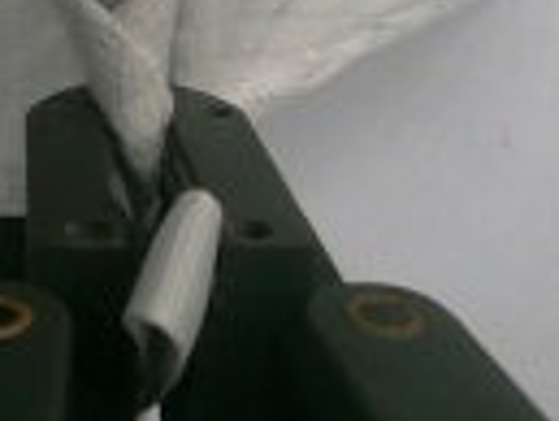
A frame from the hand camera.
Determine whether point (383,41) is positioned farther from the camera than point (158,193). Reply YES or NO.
YES
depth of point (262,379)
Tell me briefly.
Looks like 8.0 centimeters.
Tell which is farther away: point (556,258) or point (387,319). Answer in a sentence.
That would be point (556,258).
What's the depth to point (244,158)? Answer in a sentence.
Its depth is about 9.4 centimeters.
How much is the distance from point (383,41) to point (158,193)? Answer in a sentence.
My estimate is 10.3 centimeters.
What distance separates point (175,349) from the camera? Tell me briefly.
About 7.6 centimeters.
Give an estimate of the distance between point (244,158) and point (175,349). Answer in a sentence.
That's roughly 2.5 centimeters.
